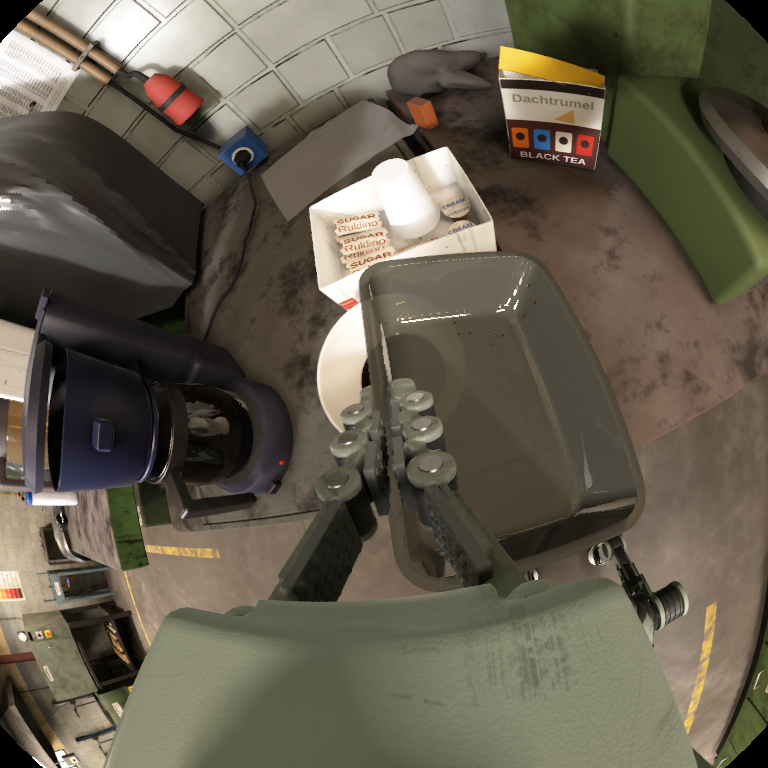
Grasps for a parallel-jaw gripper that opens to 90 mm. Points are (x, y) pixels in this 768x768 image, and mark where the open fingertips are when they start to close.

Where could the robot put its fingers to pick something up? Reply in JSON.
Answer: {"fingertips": [[410, 125], [437, 106]]}

